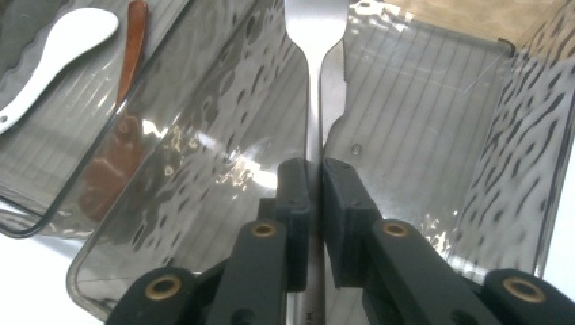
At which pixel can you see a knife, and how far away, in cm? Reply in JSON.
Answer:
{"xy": [332, 87], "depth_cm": 21.2}

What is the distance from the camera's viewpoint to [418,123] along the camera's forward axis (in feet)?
0.664

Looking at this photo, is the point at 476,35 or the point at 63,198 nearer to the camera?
the point at 63,198

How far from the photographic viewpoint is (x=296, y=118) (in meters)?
0.209

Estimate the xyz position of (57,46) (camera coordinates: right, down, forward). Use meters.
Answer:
(-0.173, -0.088, 0.220)

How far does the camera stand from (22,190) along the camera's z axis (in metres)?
0.204

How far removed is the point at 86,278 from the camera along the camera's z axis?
0.358ft

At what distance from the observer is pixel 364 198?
0.251 feet

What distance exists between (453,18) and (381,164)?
12.8cm

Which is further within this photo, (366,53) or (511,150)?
(366,53)

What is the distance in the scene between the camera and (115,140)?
13.4cm

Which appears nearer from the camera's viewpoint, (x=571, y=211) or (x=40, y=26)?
(x=571, y=211)

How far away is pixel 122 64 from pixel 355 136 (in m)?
0.191

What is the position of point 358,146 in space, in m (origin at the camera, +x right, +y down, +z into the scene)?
(0.048, -0.011, 0.199)

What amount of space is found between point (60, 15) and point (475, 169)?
1.107ft

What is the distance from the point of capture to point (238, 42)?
16.7 cm

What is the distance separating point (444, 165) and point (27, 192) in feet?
0.931

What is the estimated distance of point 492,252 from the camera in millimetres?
131
